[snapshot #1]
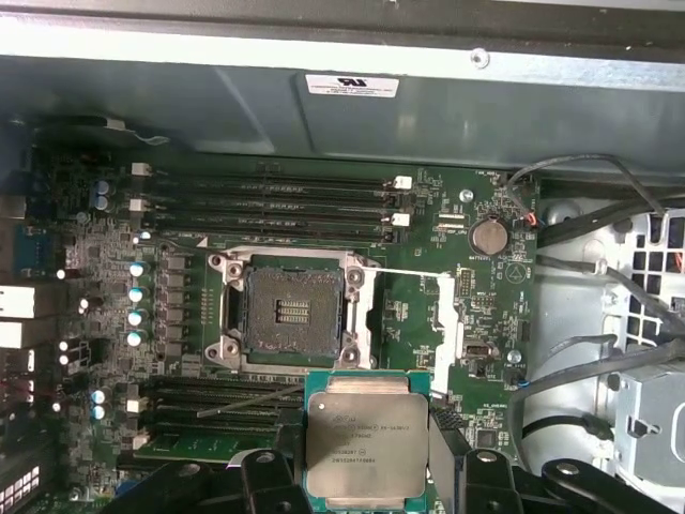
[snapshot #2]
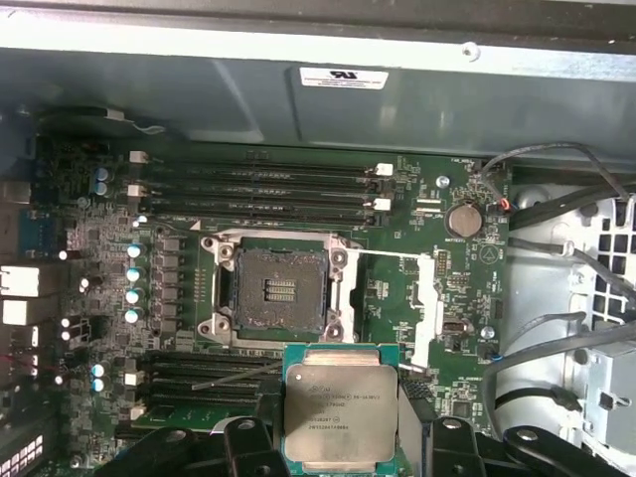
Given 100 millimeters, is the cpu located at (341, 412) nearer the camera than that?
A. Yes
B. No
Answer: B
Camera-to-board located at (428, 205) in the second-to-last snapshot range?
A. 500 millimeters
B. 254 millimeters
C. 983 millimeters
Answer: B
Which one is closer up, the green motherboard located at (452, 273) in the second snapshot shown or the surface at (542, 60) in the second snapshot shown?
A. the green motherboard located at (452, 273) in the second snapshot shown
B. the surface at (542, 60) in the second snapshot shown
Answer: B
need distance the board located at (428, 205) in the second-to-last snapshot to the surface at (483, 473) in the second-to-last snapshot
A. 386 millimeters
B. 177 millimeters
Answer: B
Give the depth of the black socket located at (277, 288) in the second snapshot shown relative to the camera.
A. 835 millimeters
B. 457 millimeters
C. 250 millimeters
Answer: C
